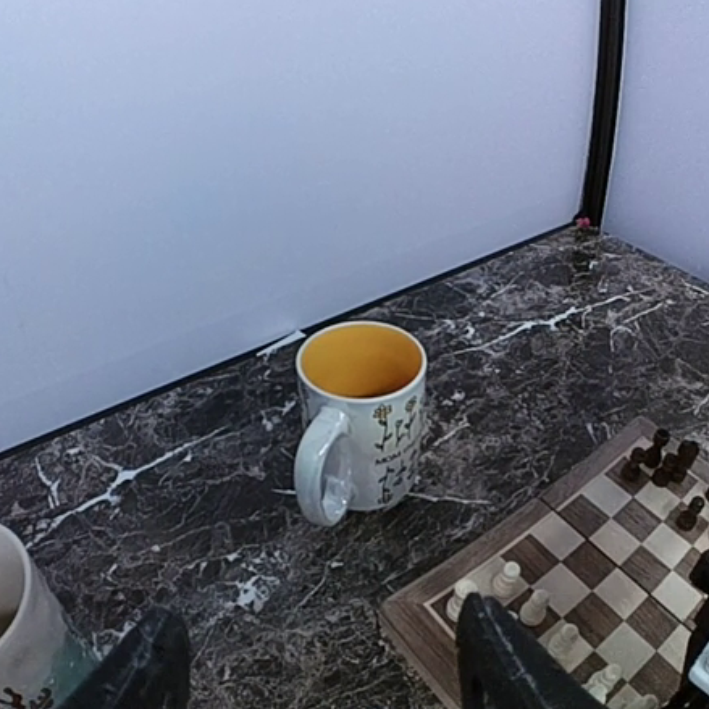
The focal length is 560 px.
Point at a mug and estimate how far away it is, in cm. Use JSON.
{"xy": [359, 367], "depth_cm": 40.9}
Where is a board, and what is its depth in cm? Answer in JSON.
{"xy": [599, 540], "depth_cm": 33.0}
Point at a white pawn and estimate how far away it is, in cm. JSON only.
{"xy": [535, 609], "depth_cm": 28.5}
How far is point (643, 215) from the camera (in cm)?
77.7
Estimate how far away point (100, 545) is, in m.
0.392
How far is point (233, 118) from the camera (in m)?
0.476
